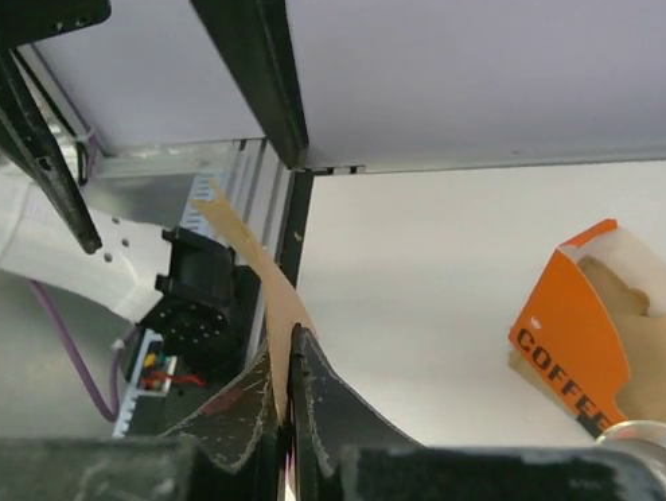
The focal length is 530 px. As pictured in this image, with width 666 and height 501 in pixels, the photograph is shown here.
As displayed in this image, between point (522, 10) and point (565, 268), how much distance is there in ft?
0.982

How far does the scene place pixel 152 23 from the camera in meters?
0.586

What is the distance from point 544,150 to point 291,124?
58.4 cm

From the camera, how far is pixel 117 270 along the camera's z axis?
1.235 ft

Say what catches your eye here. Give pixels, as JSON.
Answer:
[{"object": "paper", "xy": [259, 264]}]

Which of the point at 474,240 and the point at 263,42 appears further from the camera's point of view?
the point at 474,240

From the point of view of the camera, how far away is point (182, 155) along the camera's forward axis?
0.717 m

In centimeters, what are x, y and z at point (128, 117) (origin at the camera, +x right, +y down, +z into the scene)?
(-27.5, -17.8, 70.0)

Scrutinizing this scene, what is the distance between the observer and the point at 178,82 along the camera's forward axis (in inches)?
25.53

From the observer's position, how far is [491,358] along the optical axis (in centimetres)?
48.3

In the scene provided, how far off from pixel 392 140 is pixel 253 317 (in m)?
0.300

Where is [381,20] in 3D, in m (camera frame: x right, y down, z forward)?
(0.050, -0.241, 0.563)

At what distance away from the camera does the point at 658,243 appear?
1.732ft

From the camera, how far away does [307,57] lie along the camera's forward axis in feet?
1.985

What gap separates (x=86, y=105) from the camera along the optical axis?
68.8 centimetres

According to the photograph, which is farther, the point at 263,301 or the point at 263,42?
the point at 263,301

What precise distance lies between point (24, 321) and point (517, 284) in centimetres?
54.3
